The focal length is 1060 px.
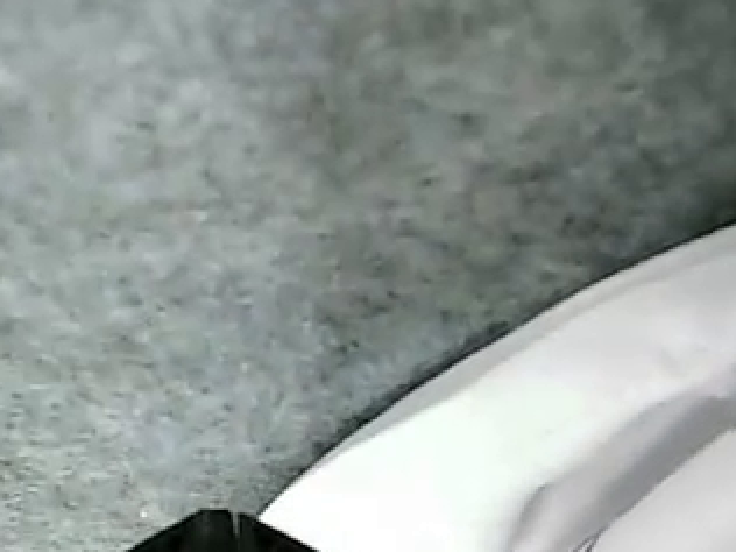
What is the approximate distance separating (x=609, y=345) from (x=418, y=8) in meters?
0.047

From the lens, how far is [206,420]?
144 millimetres

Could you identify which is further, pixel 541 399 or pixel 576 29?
pixel 541 399

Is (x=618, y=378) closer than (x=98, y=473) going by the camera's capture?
Yes

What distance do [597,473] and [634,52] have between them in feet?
0.201

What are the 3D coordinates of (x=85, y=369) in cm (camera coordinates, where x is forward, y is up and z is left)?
(13.6, -1.2, 3.7)

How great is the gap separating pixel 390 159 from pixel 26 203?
0.129ft

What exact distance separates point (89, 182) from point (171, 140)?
0.011m

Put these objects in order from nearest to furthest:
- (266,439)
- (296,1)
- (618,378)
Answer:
1. (296,1)
2. (618,378)
3. (266,439)

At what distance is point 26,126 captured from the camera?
0.105 metres

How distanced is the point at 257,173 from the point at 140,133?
0.49 inches

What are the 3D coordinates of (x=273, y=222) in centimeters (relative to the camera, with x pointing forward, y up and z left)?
(11.5, 0.6, 1.0)

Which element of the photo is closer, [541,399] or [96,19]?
[96,19]

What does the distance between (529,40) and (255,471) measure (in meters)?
0.081

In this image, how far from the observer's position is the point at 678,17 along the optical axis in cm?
9.6

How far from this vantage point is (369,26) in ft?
0.316

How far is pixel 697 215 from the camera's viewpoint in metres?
0.114

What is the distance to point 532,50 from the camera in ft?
0.324

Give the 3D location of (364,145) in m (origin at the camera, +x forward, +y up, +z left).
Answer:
(0.107, 0.013, 0.000)

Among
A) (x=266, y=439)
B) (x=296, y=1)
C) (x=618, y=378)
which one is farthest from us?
(x=266, y=439)

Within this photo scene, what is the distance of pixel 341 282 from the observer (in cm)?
12.2

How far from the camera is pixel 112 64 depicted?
0.099 meters

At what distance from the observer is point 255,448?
149 mm
